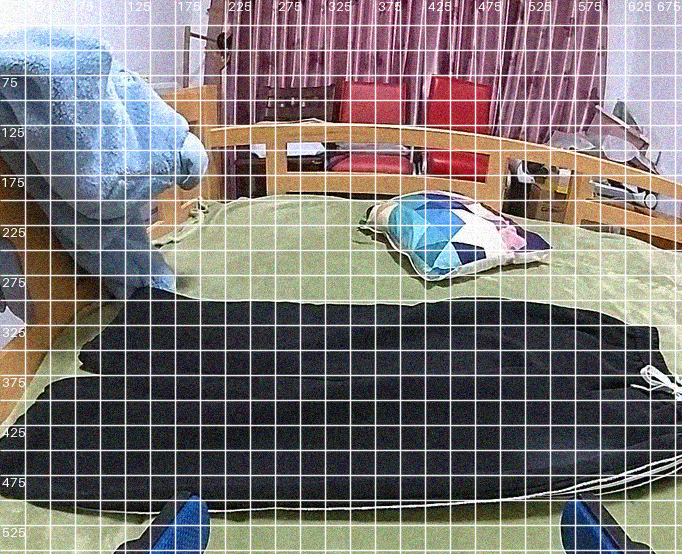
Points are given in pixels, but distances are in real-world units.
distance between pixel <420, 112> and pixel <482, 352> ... 2.12 m
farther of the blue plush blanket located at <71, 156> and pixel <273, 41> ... pixel <273, 41>
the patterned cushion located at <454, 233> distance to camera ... 0.85 m
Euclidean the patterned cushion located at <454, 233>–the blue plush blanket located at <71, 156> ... 0.70 m
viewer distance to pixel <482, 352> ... 0.59 m
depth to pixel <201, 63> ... 2.42 m
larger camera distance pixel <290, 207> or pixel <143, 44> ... pixel <143, 44>
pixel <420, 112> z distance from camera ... 2.38 m
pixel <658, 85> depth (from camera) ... 1.85 m
